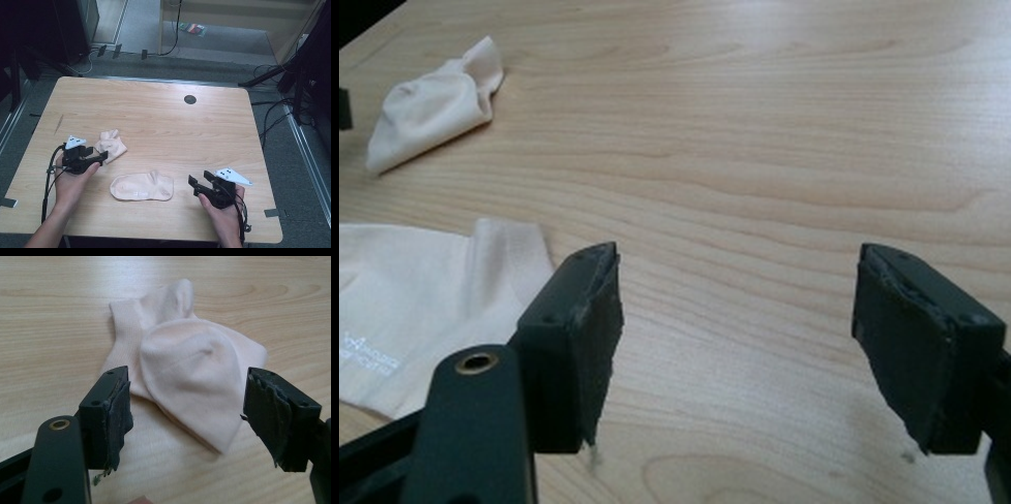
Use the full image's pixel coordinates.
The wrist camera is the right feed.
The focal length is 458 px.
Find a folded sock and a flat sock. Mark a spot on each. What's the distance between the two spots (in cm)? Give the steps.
Folded sock: at (429, 99), depth ≈ 28.6 cm
Flat sock: at (373, 305), depth ≈ 21.3 cm
Offset in the image plane ≈ 12.2 cm
Depth offset = 28.6 − 21.3 = 7.3 cm
Distance = √(offset in the image plane² + depth offset²) = √(12.2² + 7.3²) = 14.2 cm
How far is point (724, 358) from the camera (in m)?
0.150
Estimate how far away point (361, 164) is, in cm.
30.6
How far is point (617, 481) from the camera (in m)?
0.135
